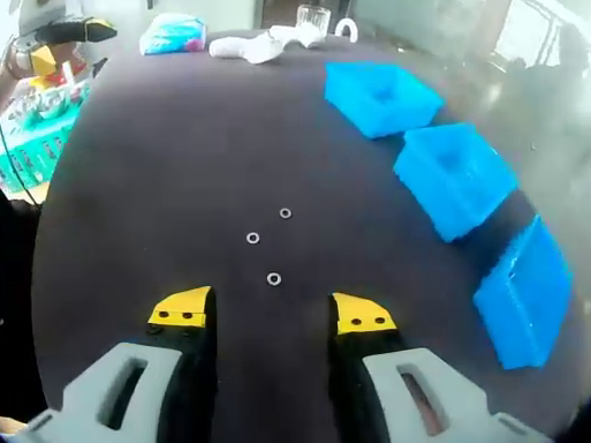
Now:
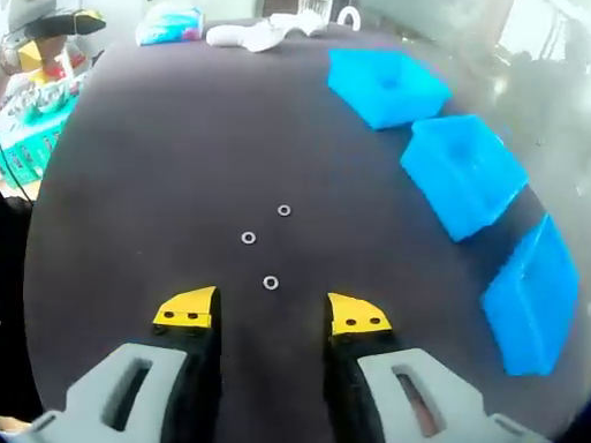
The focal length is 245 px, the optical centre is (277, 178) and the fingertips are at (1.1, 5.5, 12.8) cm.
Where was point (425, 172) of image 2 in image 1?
[417, 178]
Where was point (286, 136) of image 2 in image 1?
[286, 145]
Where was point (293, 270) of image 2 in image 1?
[296, 269]
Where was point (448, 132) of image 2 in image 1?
[439, 140]
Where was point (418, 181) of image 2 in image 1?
[411, 187]
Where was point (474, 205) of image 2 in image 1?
[463, 208]
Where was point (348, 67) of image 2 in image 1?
[344, 79]
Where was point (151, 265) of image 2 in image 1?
[158, 265]
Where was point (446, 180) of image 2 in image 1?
[437, 185]
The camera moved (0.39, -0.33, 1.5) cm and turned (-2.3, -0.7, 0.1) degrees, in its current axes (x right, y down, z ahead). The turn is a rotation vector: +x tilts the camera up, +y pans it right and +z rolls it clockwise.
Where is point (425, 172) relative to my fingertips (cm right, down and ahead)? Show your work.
Match in image 1: (417, 178)
Lens distortion: too large to triangulate
Estimated depth: about 20.9 cm
Right of the camera: about 14.6 cm
Down from the camera: about -0.6 cm
From the fingertips = (right, down, depth) - fingertips = (14.6, -0.6, 20.9) - (1.1, 5.5, 12.8) = (13.5, -6.1, 8.1) cm
If I closed now, would that point be between the fingertips? no
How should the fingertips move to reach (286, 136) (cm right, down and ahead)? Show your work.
Match in image 1: (286, 145)
Lens distortion: small
With the camera's turn undone = (286, 145) rotated by (2.3, 0.7, -0.1) degrees = (289, 135)
Disparity in x = 289 - 286 = 3 px, too small to triangulate
Estimated depth: about 24.8 cm
Right of the camera = (x - centre x) * depth / focal length = (286 - 277) * 24.8 / 245 = 0.9 cm
Down from the camera = (y - centre y) * depth / focal length = (136 - 178) * 24.8 / 245 = -4.3 cm
From the fingertips = (right, down, depth) - fingertips = (0.9, -4.3, 24.8) - (1.1, 5.5, 12.8) = (-0.2, -9.8, 12.0) cm
If I closed now, would that point be between the fingertips? no
